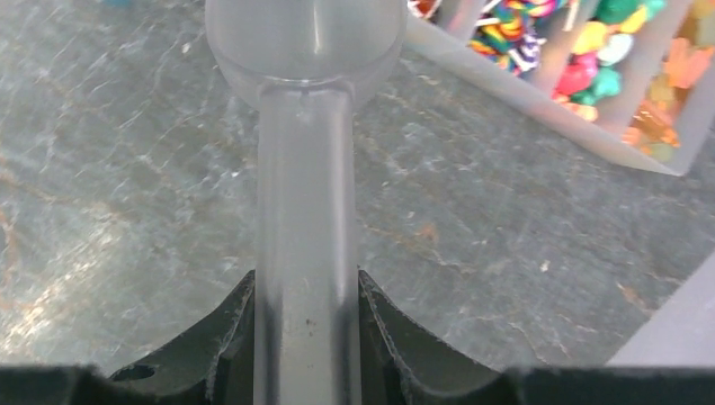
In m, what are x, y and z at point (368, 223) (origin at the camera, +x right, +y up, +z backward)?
(0.007, -0.015, -0.352)

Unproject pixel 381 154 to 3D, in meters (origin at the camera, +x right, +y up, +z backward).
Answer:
(0.016, 0.033, -0.343)

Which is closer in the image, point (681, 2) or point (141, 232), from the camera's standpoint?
point (141, 232)

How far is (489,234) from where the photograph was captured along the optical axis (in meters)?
0.397

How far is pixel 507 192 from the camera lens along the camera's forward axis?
0.394m

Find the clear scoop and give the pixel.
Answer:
(304,32)

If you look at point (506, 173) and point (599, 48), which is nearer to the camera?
point (599, 48)

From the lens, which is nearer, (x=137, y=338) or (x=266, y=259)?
(x=266, y=259)

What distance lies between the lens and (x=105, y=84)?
26.5 cm

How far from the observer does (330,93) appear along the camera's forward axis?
0.458 ft

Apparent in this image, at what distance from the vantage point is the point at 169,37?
0.274 m

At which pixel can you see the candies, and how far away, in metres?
(616, 32), 0.356 metres

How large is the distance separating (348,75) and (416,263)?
0.833 feet

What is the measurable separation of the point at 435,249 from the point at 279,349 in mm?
277

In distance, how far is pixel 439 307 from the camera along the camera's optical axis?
1.295 ft

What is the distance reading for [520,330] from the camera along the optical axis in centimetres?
43.6

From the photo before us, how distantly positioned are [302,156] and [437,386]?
7.7 cm

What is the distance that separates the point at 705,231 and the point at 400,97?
361 millimetres

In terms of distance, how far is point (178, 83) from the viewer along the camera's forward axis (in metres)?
0.281
